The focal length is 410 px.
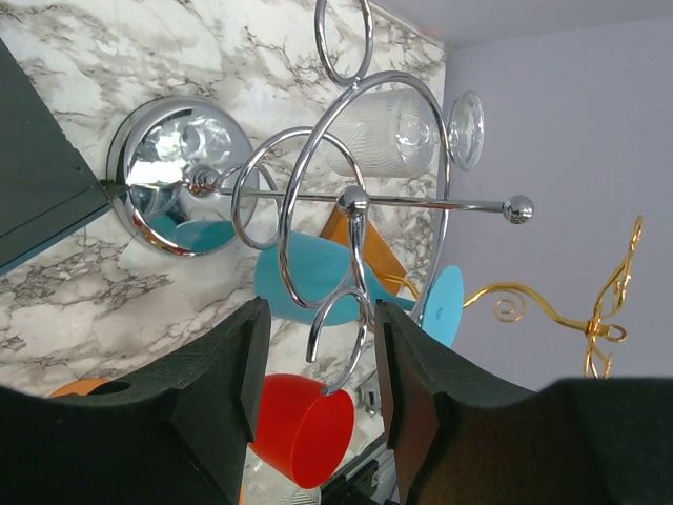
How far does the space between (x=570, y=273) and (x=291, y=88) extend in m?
0.559

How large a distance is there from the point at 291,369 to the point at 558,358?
0.496 meters

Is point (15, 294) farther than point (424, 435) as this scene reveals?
Yes

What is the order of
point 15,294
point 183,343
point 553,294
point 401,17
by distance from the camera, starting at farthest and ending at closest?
point 553,294
point 401,17
point 183,343
point 15,294

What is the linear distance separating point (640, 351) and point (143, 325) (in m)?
0.730

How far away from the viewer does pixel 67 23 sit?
29.8 cm

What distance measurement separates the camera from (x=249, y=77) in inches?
16.82

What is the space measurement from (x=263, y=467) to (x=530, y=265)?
1.838ft

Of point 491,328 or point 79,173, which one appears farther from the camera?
point 491,328

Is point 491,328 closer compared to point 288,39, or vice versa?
point 288,39

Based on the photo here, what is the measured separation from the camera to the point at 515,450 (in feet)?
0.142

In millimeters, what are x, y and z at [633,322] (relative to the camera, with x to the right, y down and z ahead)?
(475, 105, 660)

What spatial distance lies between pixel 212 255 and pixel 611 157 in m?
0.629

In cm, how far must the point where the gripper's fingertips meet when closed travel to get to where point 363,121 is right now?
22.0

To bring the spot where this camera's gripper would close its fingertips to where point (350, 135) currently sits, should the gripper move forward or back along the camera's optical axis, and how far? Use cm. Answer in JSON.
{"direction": "forward", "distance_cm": 18.7}

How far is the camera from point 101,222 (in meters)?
0.337

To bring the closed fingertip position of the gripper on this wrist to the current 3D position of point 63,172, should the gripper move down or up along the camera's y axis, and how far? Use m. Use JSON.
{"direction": "up", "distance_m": 0.076}

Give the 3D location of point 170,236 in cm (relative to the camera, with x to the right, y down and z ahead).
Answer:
(-15.3, -1.9, 37.1)

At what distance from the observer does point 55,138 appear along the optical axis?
0.874 ft

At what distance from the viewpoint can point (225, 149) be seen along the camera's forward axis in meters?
0.399

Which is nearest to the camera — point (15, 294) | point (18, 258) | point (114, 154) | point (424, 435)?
point (424, 435)

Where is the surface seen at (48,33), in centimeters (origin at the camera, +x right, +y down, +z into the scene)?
(-20.7, -16.0, 29.0)

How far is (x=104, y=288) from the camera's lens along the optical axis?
34.6 centimetres

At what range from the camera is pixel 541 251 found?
2.412 ft

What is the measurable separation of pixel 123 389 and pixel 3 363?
315mm

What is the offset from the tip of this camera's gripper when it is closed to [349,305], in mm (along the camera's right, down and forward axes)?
(15, 21, 196)

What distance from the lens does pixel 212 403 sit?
0.276 feet
